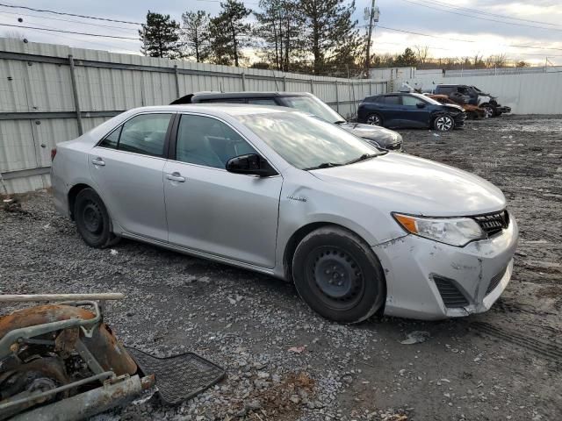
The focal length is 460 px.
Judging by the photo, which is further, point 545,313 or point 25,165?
point 25,165

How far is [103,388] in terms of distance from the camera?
7.19 feet

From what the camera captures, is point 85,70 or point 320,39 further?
point 320,39

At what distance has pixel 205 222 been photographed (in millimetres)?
3965

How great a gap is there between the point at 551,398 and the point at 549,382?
0.16 m

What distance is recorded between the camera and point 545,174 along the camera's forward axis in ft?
30.6

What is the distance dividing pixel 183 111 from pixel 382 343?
2.75m

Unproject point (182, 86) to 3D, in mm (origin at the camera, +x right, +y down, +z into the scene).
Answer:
(-2499, -3143, 11516)

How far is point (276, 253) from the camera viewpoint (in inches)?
142

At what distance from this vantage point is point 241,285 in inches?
162

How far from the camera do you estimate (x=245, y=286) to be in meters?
4.10

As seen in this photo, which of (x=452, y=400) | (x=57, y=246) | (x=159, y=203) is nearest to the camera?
(x=452, y=400)

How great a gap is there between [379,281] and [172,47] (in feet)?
134

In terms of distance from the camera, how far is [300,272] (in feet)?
11.4

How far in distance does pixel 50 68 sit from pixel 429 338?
25.8 feet

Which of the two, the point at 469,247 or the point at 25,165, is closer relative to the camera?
the point at 469,247

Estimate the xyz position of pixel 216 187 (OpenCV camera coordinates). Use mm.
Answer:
(-546, -197, 3852)

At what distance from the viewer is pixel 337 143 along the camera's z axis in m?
4.36

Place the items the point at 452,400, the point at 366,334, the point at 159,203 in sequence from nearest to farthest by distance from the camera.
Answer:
1. the point at 452,400
2. the point at 366,334
3. the point at 159,203

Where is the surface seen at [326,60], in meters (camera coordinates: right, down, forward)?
(3.85, -12.74, 38.75)

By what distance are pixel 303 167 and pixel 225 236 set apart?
2.91 feet

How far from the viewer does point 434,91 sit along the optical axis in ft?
83.9

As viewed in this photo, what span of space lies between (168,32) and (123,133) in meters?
38.1
